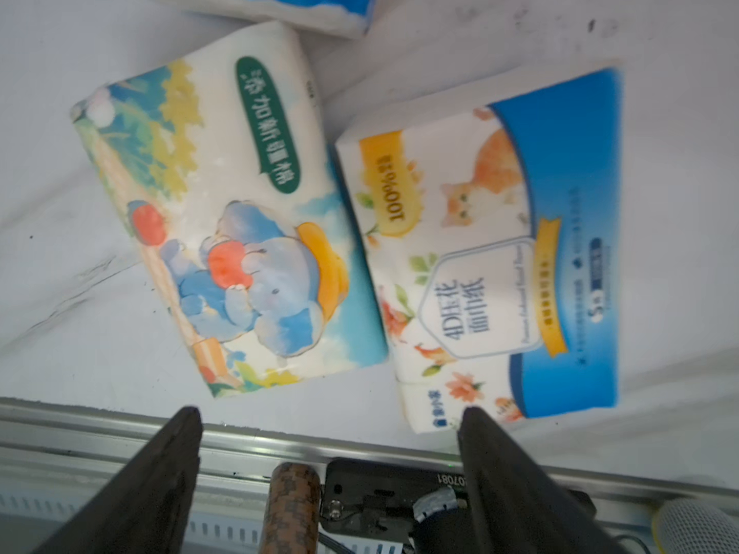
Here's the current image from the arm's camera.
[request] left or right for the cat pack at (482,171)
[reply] right
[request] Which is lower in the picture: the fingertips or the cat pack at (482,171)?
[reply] the fingertips
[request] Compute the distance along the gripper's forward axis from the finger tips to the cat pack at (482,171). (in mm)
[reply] 49
